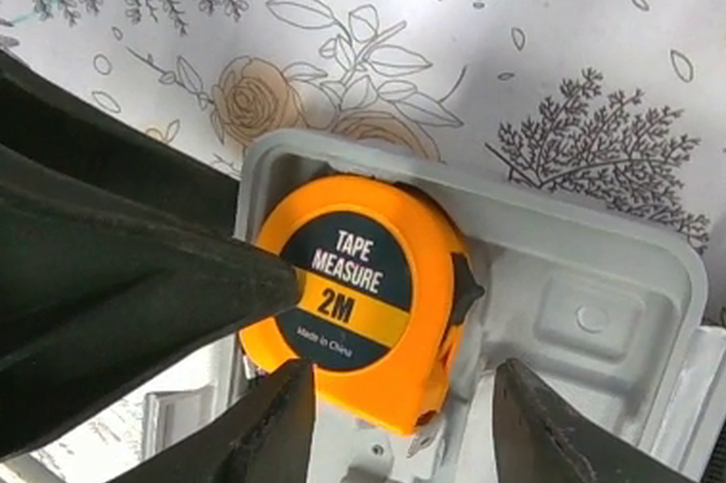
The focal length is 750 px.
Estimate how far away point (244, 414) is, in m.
0.110
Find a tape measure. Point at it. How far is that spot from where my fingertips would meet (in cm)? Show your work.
Where the fingertips would meet: pixel (401, 375), depth ≈ 14.9 cm
Tape measure: pixel (380, 257), depth ≈ 18.4 cm
Ahead = object depth - fingertip depth = 18.4 - 14.9 = 3.5 cm
Right of the fingertips ≈ -0.5 cm
Down from the fingertips ≈ -2.4 cm
Straight-line distance = √(ahead² + right² + down²) = √(3.5² + (-0.5)² + (-2.4)²) = 4.3 cm
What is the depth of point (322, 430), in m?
0.225
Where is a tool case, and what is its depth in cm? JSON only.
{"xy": [596, 292], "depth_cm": 19.5}
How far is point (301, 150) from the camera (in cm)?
19.3
